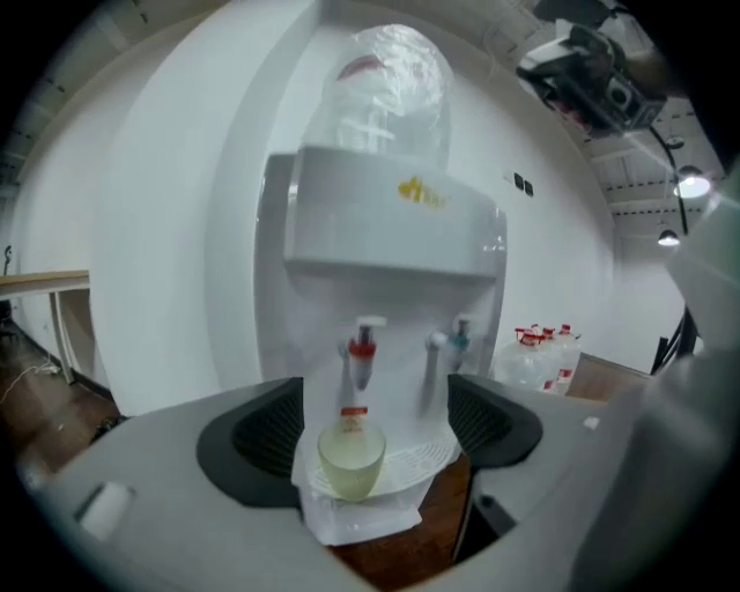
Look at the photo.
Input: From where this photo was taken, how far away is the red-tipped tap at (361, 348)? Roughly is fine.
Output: I'd say 0.15 m.
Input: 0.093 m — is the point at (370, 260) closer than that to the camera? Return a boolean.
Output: false
